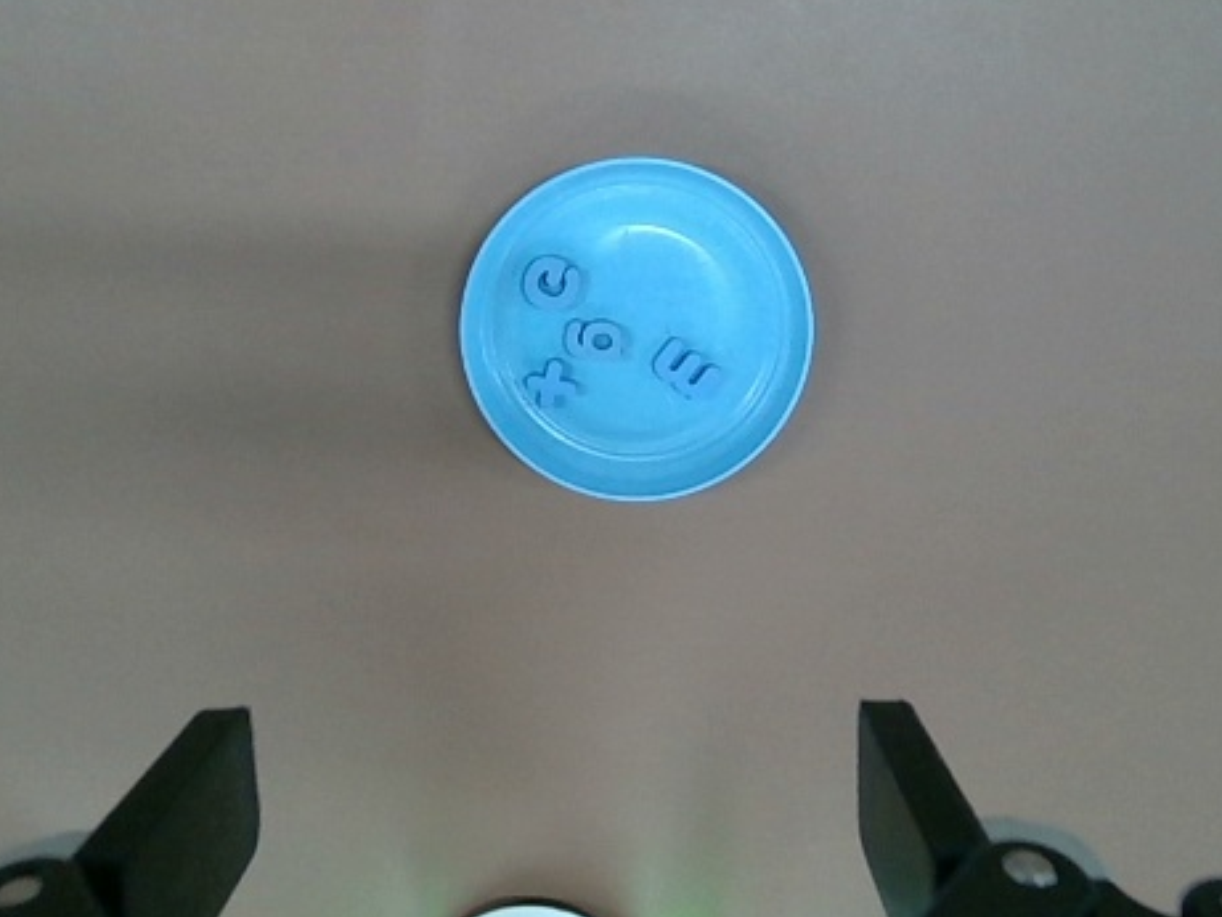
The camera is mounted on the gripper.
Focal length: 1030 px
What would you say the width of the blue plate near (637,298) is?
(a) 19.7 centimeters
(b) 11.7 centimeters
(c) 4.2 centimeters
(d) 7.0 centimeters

a

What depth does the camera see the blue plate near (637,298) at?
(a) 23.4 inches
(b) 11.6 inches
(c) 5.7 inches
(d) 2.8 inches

a

